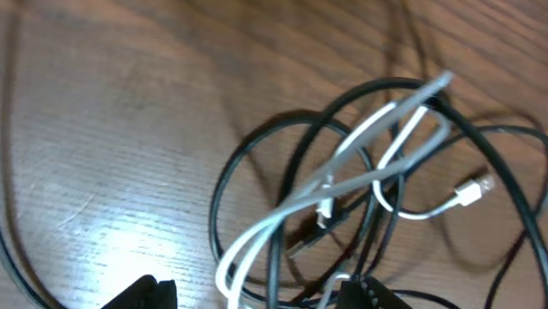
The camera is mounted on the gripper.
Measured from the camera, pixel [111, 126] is 18.1 centimetres away.
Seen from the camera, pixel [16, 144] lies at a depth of 17.1 centimetres.
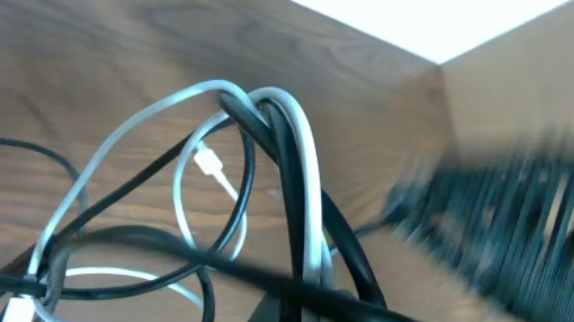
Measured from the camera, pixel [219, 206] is 47.6 centimetres away.
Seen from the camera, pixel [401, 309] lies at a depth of 63.5 centimetres.
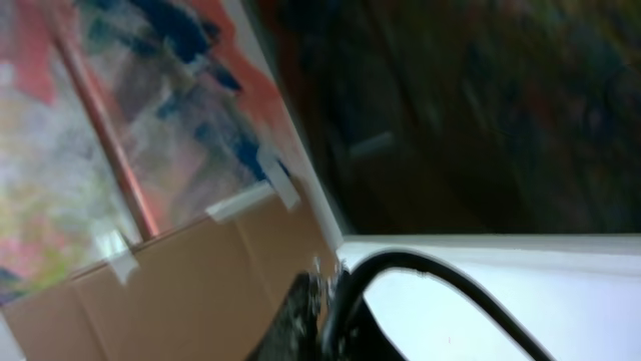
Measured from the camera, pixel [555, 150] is 77.3 centimetres away.
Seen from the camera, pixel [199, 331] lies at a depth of 79.9 centimetres.
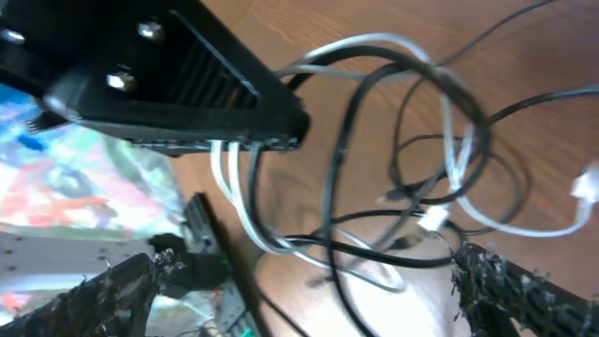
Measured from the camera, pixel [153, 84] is 11.0 centimetres away.
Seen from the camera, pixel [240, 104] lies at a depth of 10.7 centimetres.
